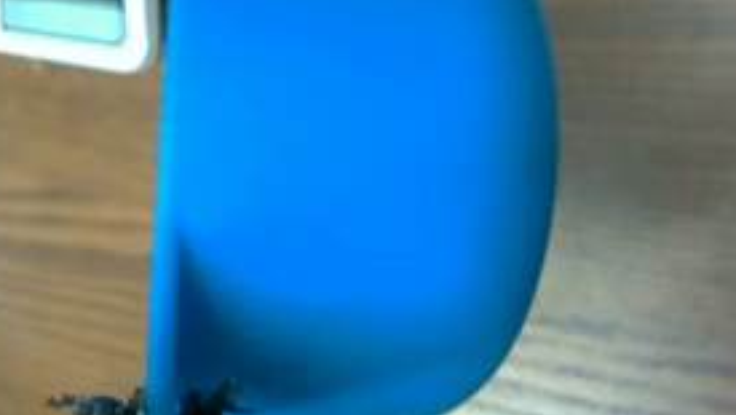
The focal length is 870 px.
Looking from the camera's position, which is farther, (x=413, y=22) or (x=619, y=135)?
(x=619, y=135)

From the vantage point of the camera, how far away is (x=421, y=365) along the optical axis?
0.105 meters

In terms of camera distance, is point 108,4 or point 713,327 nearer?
point 713,327

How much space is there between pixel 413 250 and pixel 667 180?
6.36 inches

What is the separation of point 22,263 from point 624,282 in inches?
9.57

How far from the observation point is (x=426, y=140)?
9.8cm

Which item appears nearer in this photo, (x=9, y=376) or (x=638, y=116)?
(x=638, y=116)

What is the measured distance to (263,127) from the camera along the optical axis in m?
0.091

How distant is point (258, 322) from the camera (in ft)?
0.312

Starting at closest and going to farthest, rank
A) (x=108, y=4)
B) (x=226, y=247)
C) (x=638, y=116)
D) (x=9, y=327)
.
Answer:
(x=226, y=247) < (x=638, y=116) < (x=108, y=4) < (x=9, y=327)

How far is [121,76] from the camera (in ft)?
1.032

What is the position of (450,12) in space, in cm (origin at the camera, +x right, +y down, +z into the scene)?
(0.9, -2.3, 10.3)

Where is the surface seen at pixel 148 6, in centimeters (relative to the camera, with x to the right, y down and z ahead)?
(-7.4, -6.9, 28.6)

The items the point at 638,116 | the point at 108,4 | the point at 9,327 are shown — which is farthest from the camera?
the point at 9,327

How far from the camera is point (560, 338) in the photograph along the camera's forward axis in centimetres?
26.7

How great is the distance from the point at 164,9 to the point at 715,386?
199mm

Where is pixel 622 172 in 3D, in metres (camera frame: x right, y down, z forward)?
(0.065, -0.010, 0.248)

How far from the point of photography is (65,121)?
0.333 metres

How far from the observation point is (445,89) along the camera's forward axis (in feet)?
0.327

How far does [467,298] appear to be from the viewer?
103 millimetres

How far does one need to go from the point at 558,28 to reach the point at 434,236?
0.161 meters

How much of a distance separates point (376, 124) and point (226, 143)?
0.055ft
